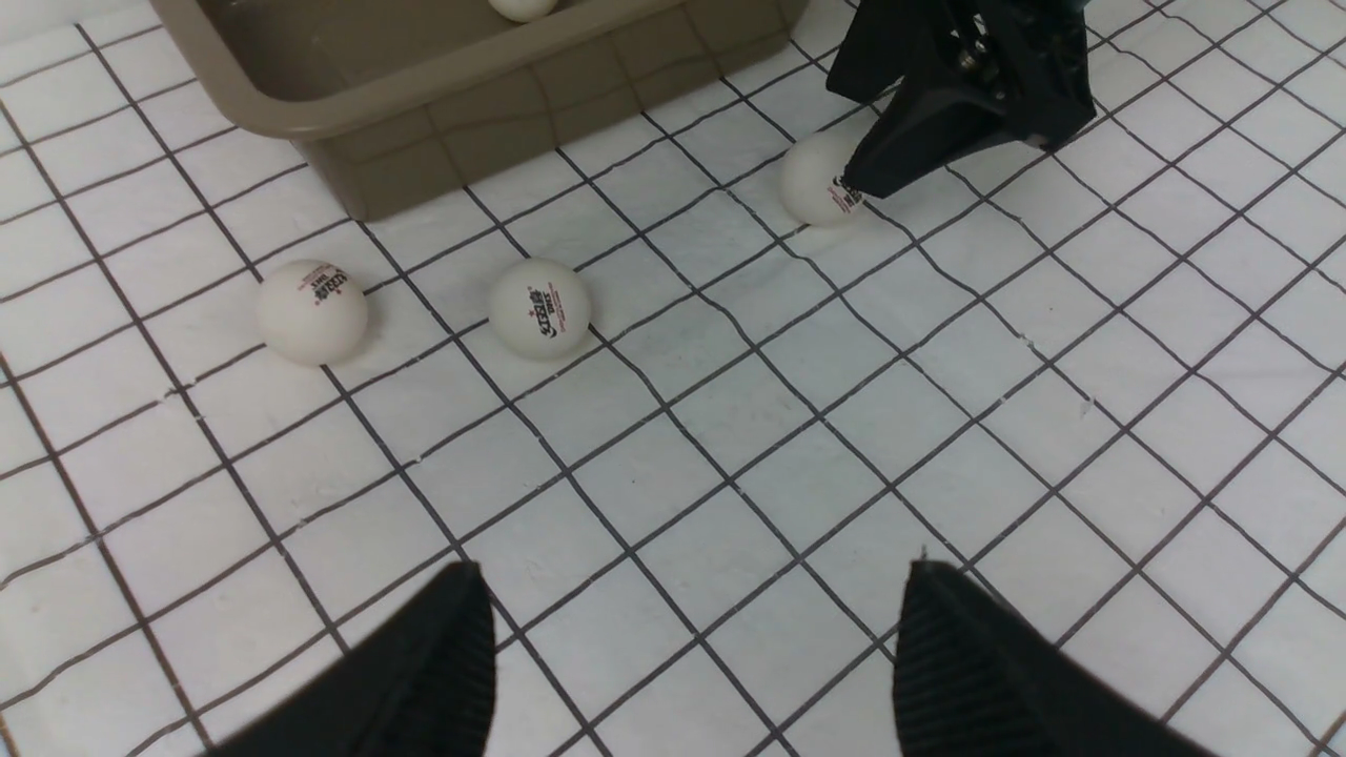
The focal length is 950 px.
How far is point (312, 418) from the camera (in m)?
0.364
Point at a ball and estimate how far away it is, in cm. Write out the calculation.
Location: (310, 301)
Edges: (312, 260), (312, 365)
Span in pixels = 365 - 260 = 105 px
Actual span: about 4.0 cm
Distance = focal length * actual span / span in pixels = 950 * 4.0 / 105 = 36.2 cm
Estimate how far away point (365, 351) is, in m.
0.382
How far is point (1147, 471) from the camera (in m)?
0.381
